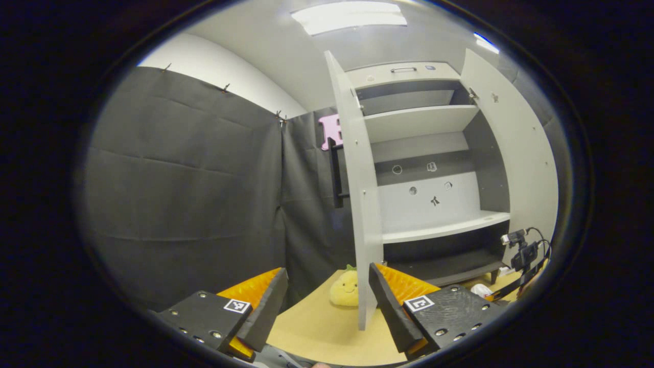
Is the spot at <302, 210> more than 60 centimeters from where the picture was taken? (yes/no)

yes

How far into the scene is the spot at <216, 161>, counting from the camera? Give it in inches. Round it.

33 inches

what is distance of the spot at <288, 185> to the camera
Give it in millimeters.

1383 millimeters

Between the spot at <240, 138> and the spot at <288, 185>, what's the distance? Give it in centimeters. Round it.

61 centimeters

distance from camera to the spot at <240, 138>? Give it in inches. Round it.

41 inches

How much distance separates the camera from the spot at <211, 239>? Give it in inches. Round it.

27 inches

